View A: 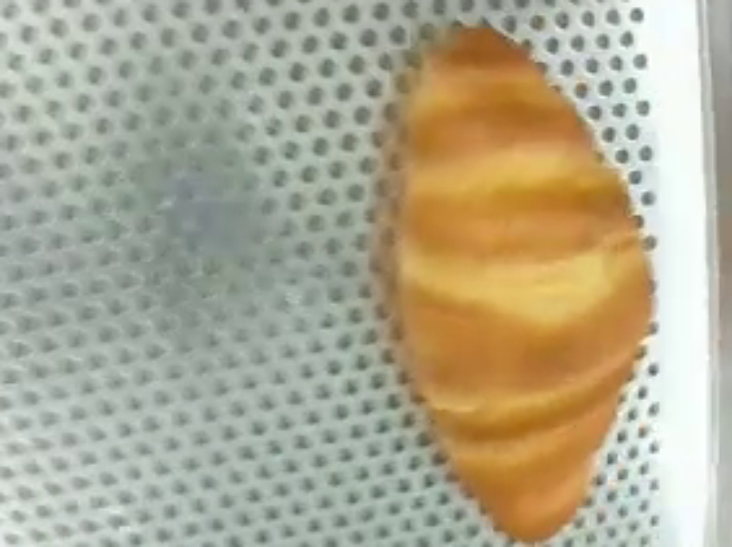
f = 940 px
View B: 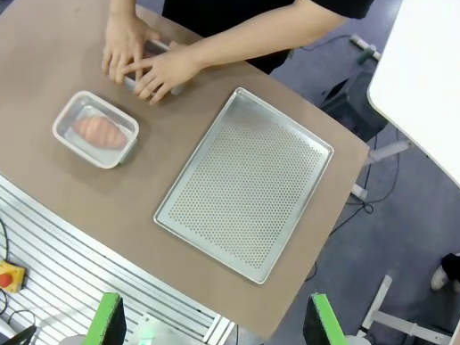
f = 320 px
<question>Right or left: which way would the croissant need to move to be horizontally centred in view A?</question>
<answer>Left</answer>
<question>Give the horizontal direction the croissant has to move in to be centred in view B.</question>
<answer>Right</answer>
